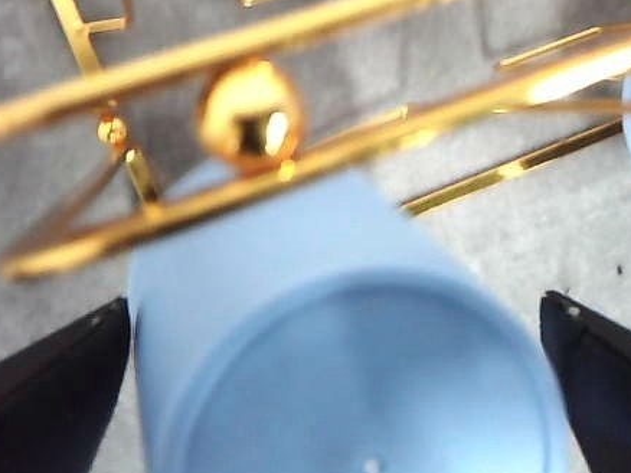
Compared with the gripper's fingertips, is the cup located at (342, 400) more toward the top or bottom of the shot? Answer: bottom
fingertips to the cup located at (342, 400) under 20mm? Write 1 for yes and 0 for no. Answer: 0
